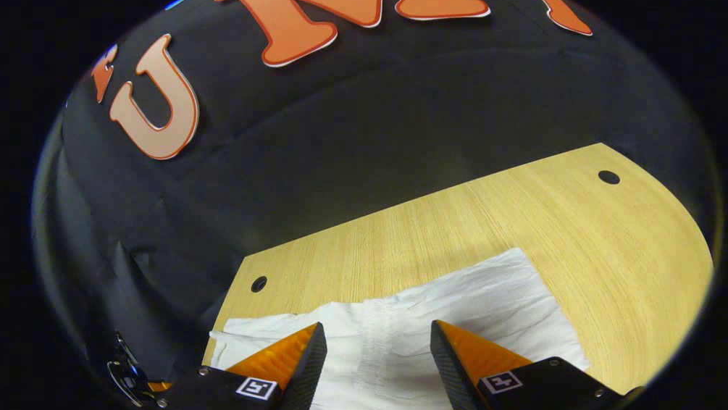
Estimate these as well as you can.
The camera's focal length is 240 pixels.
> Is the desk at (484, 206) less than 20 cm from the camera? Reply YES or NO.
NO.
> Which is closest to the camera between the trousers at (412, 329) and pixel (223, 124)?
The trousers at (412, 329).
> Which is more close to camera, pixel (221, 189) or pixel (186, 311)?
Pixel (221, 189).
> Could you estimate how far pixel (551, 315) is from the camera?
~16.5 cm.
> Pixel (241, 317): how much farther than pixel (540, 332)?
~28.8 cm.
